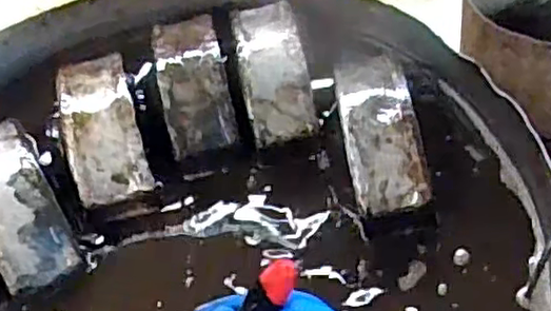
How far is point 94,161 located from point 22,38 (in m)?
0.188

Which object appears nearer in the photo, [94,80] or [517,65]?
[94,80]

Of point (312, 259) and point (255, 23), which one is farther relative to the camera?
point (255, 23)

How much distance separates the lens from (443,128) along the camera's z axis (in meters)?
0.623

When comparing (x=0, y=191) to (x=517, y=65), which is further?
(x=517, y=65)

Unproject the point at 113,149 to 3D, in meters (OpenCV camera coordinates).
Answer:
(-0.137, -0.005, 0.592)

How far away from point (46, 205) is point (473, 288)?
345mm

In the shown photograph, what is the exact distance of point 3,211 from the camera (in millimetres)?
558

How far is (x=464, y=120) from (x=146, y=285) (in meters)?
0.311

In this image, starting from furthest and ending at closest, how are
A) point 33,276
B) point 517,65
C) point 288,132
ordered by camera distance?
point 517,65
point 288,132
point 33,276

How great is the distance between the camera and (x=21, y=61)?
0.693m

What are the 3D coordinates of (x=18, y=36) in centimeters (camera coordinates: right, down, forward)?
(-25.2, -11.7, 69.4)

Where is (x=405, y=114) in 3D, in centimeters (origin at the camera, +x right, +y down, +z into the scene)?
(10.5, -3.3, 56.2)

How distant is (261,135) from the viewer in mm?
602

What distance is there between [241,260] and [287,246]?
39 millimetres

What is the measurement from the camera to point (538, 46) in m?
0.913

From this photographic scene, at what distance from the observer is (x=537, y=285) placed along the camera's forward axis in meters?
0.518

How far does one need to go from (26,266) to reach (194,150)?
0.162 metres

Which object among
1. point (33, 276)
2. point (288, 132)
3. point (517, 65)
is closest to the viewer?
point (33, 276)

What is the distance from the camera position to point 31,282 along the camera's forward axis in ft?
1.787

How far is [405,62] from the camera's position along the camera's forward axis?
647 millimetres

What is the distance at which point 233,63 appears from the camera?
24.57 inches

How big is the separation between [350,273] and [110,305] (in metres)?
0.194
